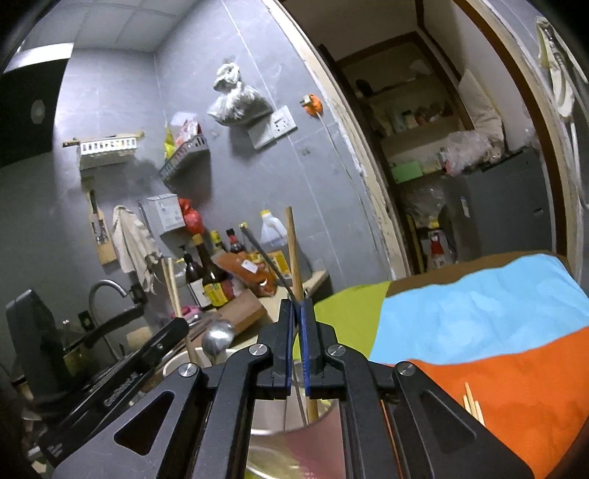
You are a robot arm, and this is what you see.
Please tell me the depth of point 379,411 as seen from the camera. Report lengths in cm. approx. 4.7 cm
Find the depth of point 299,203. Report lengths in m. approx. 0.713 m
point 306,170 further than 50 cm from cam yes
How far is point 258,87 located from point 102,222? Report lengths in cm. approx. 73.3 cm
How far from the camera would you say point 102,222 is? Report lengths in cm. approx. 59.7 cm
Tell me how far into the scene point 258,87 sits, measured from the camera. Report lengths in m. approx. 0.639 m
